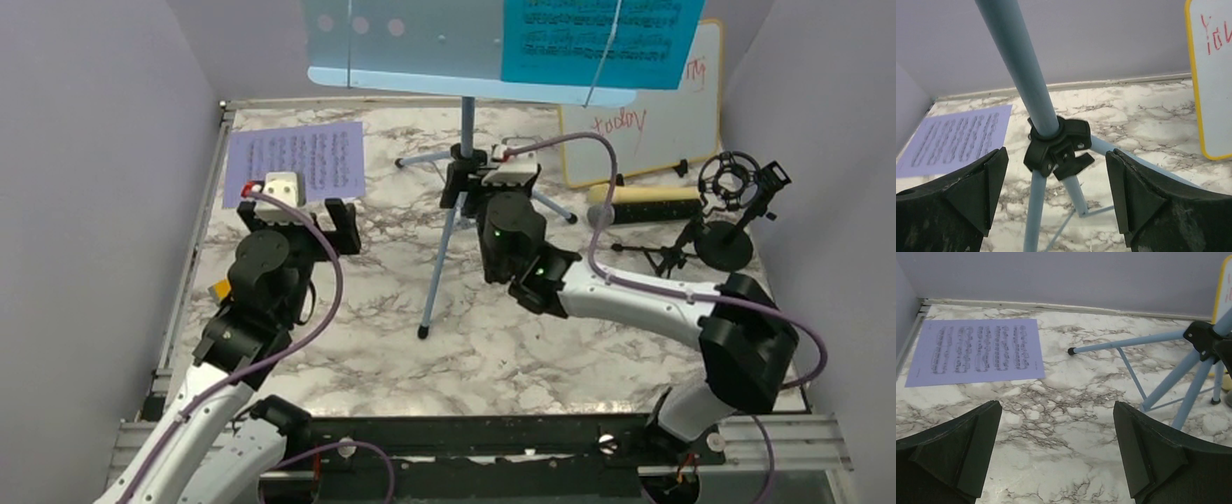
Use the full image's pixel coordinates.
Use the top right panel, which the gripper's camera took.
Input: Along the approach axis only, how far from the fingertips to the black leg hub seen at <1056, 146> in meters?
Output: Approximately 0.014 m.
